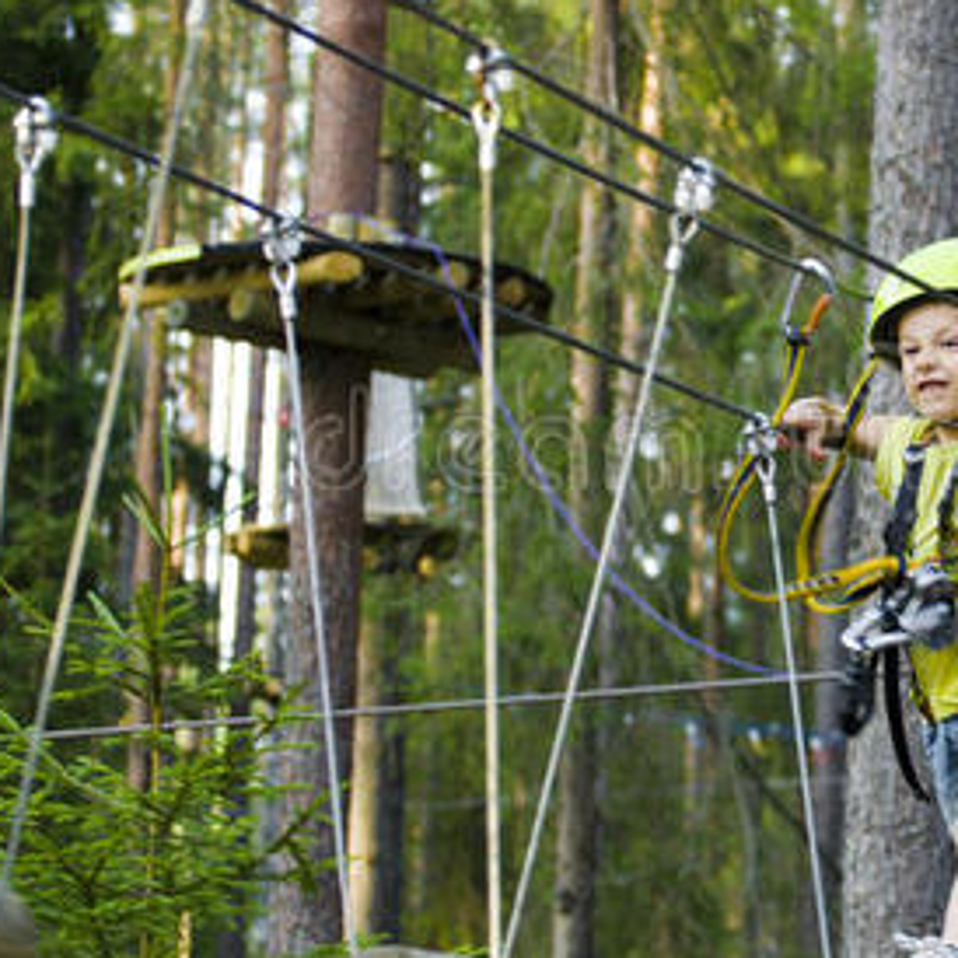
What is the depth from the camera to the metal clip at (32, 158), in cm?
411.3
